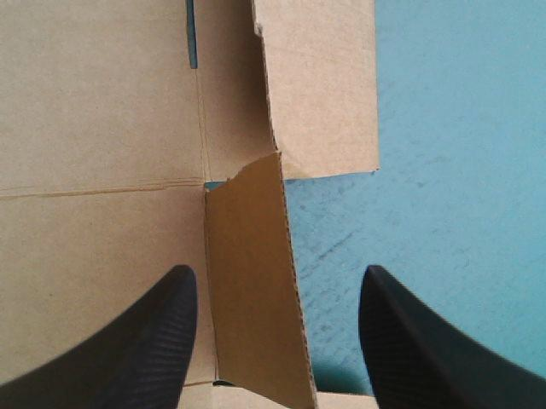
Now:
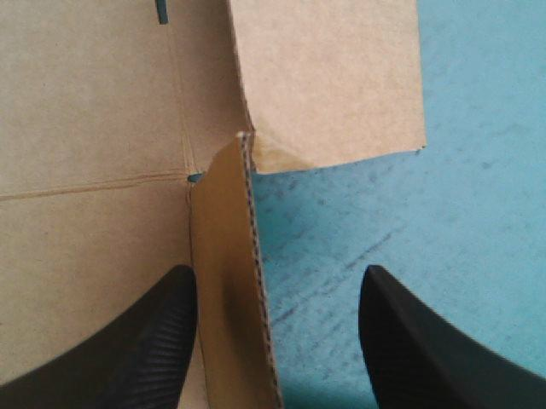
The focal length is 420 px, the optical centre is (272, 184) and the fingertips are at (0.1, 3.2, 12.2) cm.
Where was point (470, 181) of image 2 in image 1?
[409, 196]
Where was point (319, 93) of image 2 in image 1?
[315, 127]
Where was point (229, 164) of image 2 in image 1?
[264, 172]
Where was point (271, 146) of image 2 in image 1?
[286, 161]
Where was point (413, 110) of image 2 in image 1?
[371, 142]
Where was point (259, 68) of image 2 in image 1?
[281, 110]
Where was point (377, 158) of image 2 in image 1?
[345, 176]
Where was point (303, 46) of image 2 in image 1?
[306, 96]
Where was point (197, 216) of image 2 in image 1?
[215, 214]
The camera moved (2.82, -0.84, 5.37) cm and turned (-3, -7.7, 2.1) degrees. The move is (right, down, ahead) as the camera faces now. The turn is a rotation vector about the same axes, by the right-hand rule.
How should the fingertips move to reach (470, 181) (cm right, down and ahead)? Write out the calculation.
Same point in image 1: (409, 196)
Lens distortion: small, but there's too little parallax to triangulate reliably
Depth by eye: about 18.7 cm
Right of the camera = (x - centre x) * depth / focal length = (470 - 272) * 18.7 / 420 = 8.8 cm
Down from the camera = (y - centre y) * depth / focal length = (181 - 184) * 18.7 / 420 = -0.1 cm
From the fingertips = (right, down, depth) - fingertips = (8.8, -0.1, 18.7) - (0.1, 3.2, 12.2) = (8.7, -3.3, 6.5) cm
Would the fingertips close on that exact spot? no
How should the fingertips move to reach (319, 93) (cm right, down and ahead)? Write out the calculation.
Same point in image 1: (315, 127)
Lens distortion: small
With the camera's turn undone = (315, 127) rotated by (3, 7.7, -2.1) degrees = (371, 100)
Disparity in x = 371 - 319 = 52 px
Pixels from centre = 371 - 272 = 99 px
Depth = (focal length * move right - pixels from centre * move ahead) / disparity = (420 * 2.82 - 99 * 5.37) / 52 = (1184.4 - 531.63) / 52 = 652.77 / 52 = 12.6 cm
Right of the camera = (x - centre x) * depth / focal length = (319 - 272) * 12.6 / 420 = 1.4 cm
Down from the camera = (y - centre y) * depth / focal length = (93 - 184) * 12.6 / 420 = -2.7 cm
From the fingertips = (right, down, depth) - fingertips = (1.4, -2.7, 12.6) - (0.1, 3.2, 12.2) = (1.3, -5.9, 0.4) cm
Would the fingertips close on that exact spot? no
